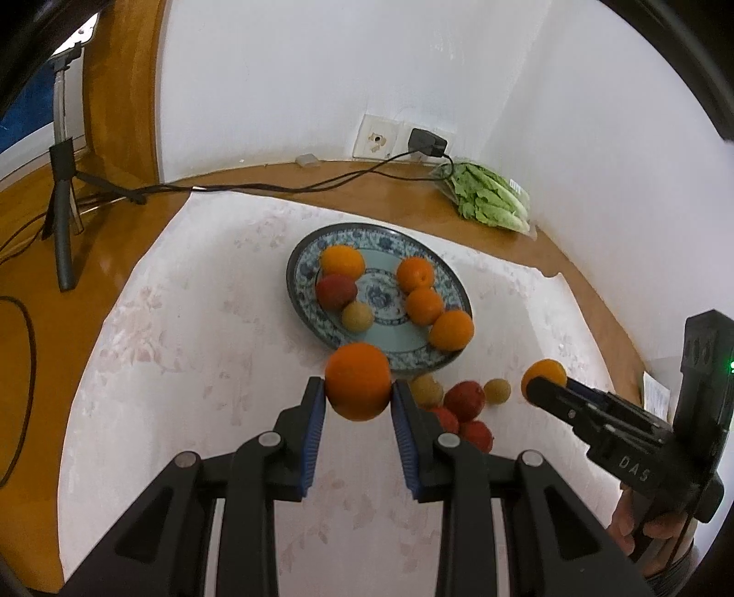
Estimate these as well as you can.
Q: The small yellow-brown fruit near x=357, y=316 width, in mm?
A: 23 millimetres
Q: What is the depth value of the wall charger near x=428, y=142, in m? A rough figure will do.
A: 0.45 metres
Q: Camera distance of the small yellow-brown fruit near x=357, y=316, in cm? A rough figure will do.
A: 21 centimetres
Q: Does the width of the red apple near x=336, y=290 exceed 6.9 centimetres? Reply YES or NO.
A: NO
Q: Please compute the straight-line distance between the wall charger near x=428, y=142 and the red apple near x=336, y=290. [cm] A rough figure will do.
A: 41 centimetres
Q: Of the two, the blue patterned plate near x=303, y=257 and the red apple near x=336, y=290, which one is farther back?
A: the blue patterned plate
